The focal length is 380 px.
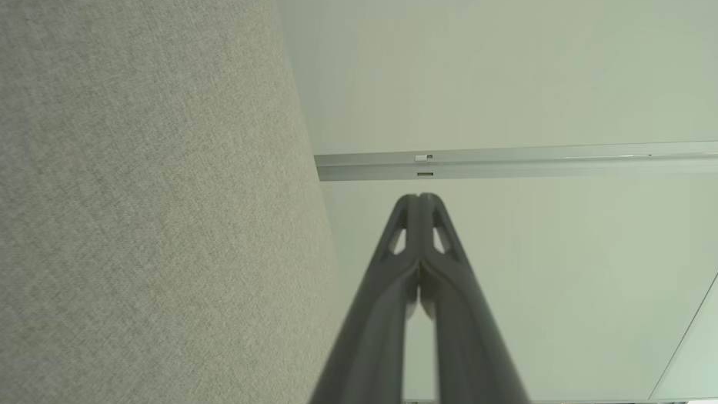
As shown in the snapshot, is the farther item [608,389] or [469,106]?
[608,389]

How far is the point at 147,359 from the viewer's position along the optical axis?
20.1cm

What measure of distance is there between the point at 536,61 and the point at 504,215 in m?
0.337

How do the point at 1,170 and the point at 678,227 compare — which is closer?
the point at 1,170

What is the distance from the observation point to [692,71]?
54.7cm

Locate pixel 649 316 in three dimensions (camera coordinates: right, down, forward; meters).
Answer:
(0.751, 0.300, 0.876)

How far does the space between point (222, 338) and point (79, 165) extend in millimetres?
143

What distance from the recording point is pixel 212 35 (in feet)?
0.819

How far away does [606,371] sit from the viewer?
1.014 metres

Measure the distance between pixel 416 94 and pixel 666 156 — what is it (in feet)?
1.641

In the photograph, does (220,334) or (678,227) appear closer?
(220,334)

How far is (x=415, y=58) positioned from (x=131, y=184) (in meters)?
0.558

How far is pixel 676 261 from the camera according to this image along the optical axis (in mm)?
769

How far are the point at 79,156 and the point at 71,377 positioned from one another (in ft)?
0.297

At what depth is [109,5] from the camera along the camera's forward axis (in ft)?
0.581

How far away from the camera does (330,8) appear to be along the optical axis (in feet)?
2.058

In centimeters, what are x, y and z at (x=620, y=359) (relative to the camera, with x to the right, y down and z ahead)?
(74.4, 45.3, 98.0)

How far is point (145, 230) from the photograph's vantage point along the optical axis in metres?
0.199

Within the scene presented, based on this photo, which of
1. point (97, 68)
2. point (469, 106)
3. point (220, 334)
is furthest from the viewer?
point (469, 106)

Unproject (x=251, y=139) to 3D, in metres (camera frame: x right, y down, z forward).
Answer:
(-0.080, -0.048, 0.295)

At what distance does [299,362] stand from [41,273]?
10.47 inches

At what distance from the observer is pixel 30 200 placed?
0.149 m

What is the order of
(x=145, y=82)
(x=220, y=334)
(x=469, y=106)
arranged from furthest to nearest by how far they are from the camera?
(x=469, y=106) → (x=220, y=334) → (x=145, y=82)
